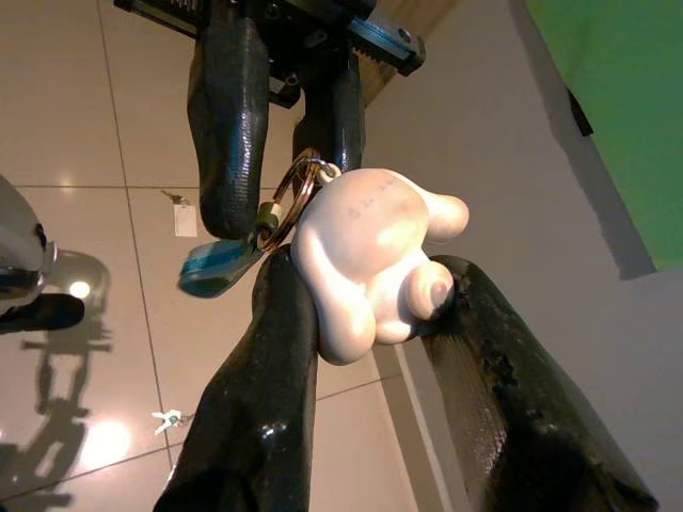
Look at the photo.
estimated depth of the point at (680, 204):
55.4 centimeters
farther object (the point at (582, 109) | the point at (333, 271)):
the point at (582, 109)
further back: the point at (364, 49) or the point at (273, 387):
the point at (364, 49)
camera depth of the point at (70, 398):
71.2 centimeters
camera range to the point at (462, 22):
86.9 centimeters
